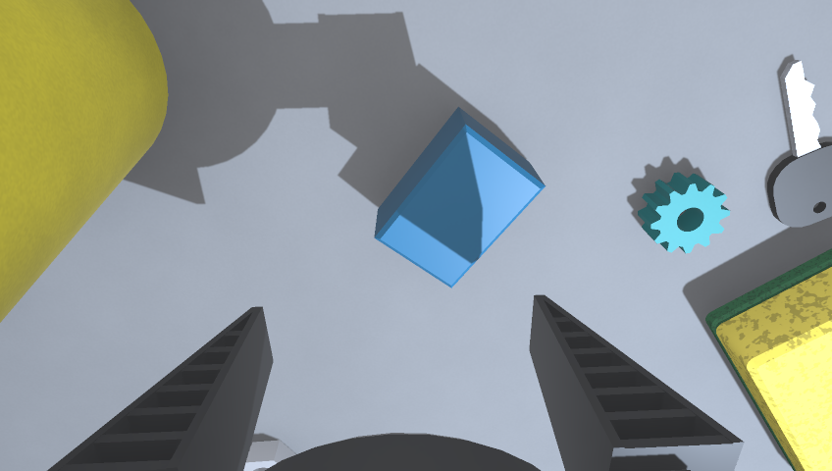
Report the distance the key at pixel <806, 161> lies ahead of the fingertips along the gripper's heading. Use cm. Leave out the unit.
4.2
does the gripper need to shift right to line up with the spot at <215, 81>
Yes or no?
no
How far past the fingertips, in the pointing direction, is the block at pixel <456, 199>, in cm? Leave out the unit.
2.4
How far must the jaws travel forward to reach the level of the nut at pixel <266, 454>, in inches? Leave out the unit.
1.6
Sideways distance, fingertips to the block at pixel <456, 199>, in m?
right by 0.016
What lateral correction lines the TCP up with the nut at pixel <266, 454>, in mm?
left by 54
